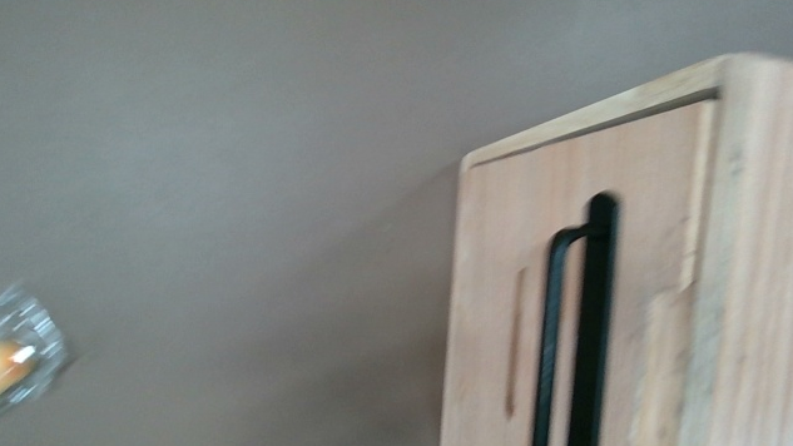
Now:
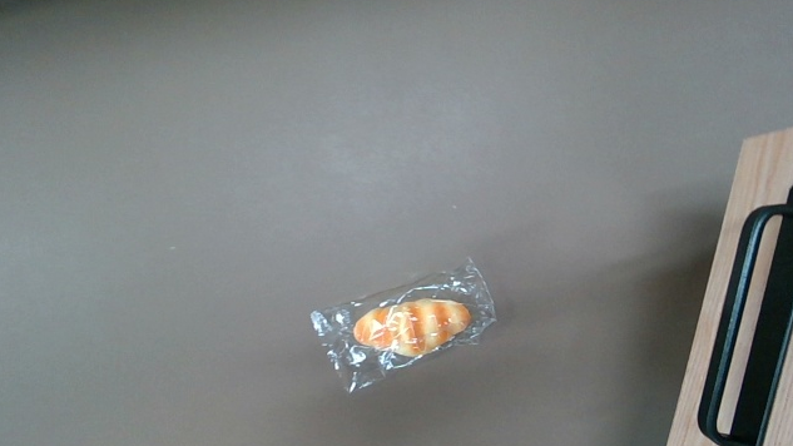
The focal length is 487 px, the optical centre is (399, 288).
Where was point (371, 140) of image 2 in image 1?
out of view
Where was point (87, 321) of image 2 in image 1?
out of view
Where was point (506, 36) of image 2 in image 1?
out of view
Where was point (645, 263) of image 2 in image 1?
[257, 274]
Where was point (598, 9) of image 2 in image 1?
out of view
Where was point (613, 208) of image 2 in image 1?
[202, 212]
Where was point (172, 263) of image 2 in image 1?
out of view
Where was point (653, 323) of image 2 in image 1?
[282, 343]
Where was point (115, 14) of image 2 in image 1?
out of view
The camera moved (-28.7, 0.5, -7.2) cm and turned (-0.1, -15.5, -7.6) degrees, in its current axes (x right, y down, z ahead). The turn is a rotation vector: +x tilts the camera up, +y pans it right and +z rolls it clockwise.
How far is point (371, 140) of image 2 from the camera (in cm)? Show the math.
In image 1: out of view, so can't triangulate
Depth ≈ 53.9 cm
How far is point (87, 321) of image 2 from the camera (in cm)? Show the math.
In image 1: out of view, so can't triangulate
Depth ≈ 56.5 cm
